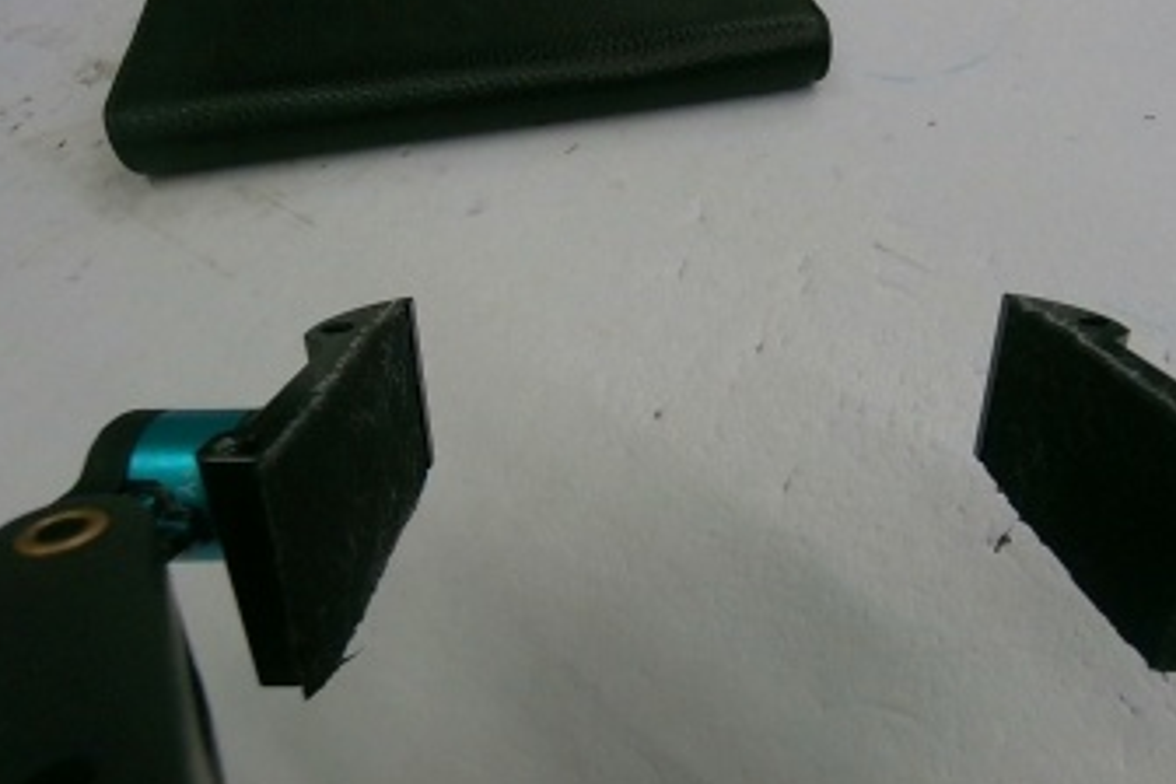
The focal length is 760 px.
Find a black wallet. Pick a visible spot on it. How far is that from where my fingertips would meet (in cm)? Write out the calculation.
Where the fingertips would meet: pixel (703, 428), depth ≈ 11.2 cm
Black wallet: pixel (295, 61), depth ≈ 19.4 cm
Forward = object depth - fingertip depth = 19.4 - 11.2 = 8.2 cm
Right of the fingertips ≈ -9.8 cm
Down from the fingertips ≈ -8.9 cm
Distance = √(forward² + right² + down²) = √(8.2² + (-9.8)² + (-8.9)²) = 15.6 cm
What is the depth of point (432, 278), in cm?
17.5
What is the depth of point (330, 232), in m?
0.18
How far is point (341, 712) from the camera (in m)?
0.12
